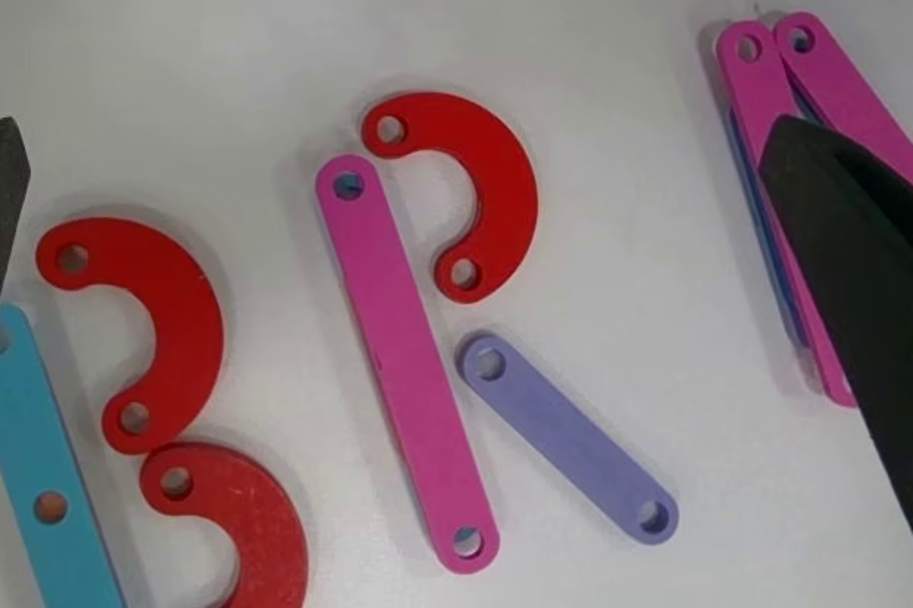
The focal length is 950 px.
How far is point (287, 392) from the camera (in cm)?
29.1
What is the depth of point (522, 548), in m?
0.295
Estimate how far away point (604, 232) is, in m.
0.309
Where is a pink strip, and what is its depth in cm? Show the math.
Pixel: (359, 221)
Endpoints: (339, 158), (476, 570)
Apparent size = √((476 - 339)² + (570 - 158)²) = 434 px
True size ≈ 13.1 cm
Depth = focal length · true size / apparent size = 950 · 13.1 / 434 = 28.7 cm
